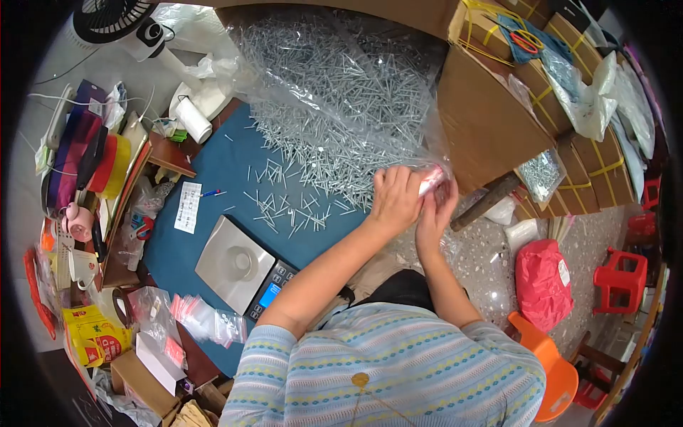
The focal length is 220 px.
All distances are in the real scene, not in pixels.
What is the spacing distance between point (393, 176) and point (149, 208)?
61.5 centimetres

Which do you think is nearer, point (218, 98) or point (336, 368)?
point (336, 368)

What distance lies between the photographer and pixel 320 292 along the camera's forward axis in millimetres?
303

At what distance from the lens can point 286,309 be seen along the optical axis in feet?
0.928

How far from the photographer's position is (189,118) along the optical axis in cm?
43.1

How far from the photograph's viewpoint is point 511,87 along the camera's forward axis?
38.2 cm

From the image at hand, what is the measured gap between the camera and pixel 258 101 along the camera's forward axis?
41.8 centimetres

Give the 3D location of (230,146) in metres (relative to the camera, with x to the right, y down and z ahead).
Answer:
(-0.270, -0.160, 0.466)

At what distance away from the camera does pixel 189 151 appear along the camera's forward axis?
1.592 feet

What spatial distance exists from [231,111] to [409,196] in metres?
0.490

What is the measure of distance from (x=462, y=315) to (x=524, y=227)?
0.823 m

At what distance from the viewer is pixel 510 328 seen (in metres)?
0.733

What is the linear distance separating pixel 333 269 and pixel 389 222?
0.113 meters

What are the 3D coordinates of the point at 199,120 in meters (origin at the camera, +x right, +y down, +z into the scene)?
(-0.371, -0.238, 0.445)

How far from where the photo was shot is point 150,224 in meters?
0.452

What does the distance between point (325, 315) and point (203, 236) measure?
0.345 metres

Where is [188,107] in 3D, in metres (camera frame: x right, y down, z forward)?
(-0.413, -0.282, 0.430)

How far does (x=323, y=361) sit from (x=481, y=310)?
95.6 cm

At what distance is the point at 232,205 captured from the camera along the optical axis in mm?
451
